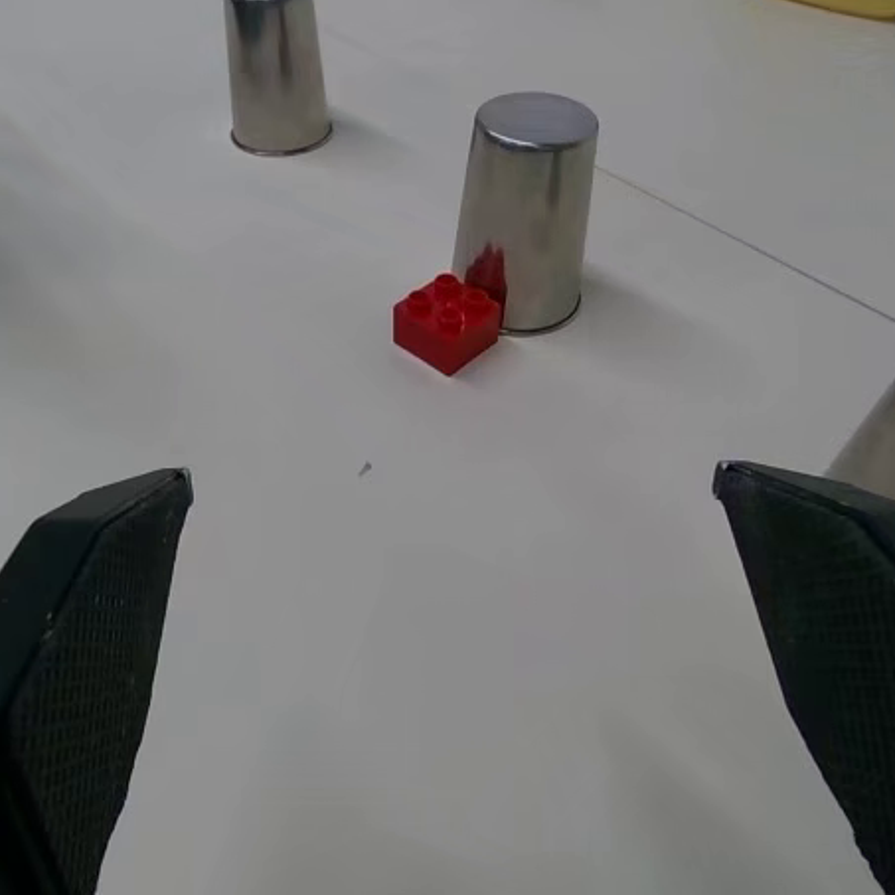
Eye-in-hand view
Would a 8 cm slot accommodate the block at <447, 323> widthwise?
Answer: yes
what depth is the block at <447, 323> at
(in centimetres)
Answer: 28.2
